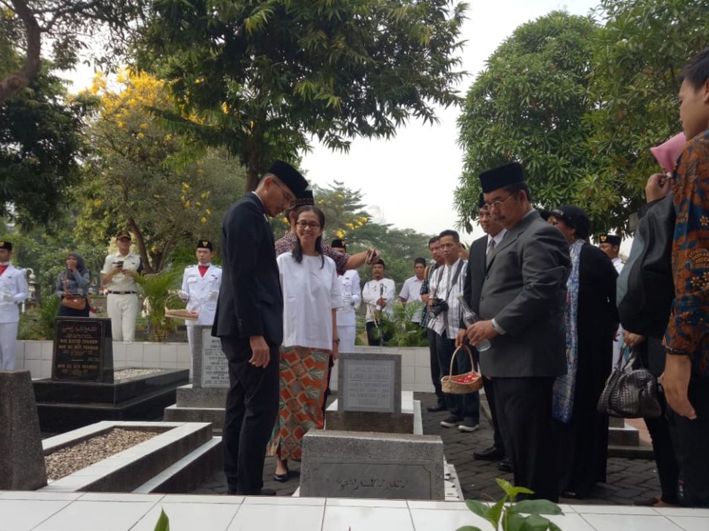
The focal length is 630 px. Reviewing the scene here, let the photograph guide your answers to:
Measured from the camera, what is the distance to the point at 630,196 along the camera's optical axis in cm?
1399

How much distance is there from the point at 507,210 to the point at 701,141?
1489 millimetres

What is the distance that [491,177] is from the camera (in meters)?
3.54

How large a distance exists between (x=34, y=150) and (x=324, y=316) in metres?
15.8

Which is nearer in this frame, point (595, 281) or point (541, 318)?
point (541, 318)

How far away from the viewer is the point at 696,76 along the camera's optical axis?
2240 mm

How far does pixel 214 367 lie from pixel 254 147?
7443mm

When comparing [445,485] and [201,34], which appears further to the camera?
[201,34]

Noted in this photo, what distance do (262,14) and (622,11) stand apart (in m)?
6.09

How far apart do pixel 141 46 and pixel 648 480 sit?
500 inches

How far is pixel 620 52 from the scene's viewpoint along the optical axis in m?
9.54

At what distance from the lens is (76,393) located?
24.3 feet

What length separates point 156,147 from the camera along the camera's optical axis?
2273 cm

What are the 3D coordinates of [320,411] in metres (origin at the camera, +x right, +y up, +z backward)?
(-0.28, -1.21, -5.21)

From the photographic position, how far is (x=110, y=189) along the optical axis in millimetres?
22799

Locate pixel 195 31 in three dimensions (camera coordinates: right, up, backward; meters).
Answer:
(-3.09, 4.55, -12.17)

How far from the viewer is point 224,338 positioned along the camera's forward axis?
3803mm

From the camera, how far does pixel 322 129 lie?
12751 mm

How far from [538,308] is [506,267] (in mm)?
334

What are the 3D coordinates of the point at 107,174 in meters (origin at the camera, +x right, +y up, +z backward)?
(-8.96, 3.29, -22.64)

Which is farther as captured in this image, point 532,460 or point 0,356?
point 0,356

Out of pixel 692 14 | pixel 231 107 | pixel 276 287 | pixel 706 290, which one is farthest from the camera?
pixel 231 107

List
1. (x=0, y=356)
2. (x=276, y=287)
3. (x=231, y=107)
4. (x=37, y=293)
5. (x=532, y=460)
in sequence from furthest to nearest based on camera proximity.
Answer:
(x=37, y=293) → (x=231, y=107) → (x=0, y=356) → (x=276, y=287) → (x=532, y=460)
